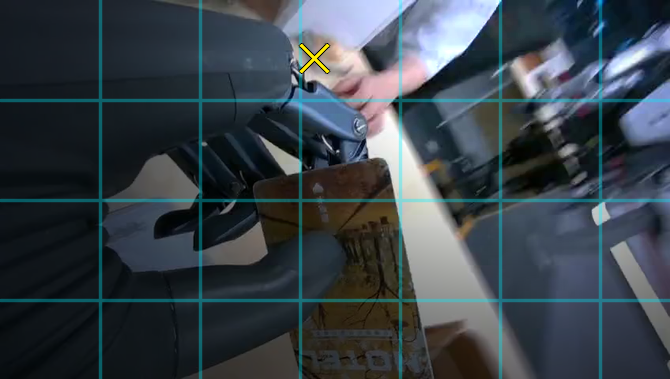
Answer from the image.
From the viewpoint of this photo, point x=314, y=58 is 45.5 cm away.
